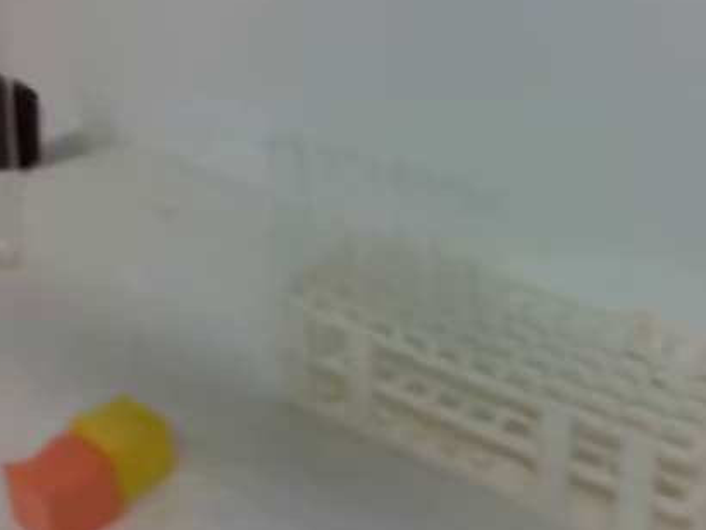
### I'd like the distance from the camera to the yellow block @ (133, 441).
approximately 49.3 cm

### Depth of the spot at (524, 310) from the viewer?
approximately 63.4 cm

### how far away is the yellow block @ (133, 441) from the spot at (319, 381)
approximately 11.7 cm

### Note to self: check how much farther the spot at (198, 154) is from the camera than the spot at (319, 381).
approximately 29.7 cm

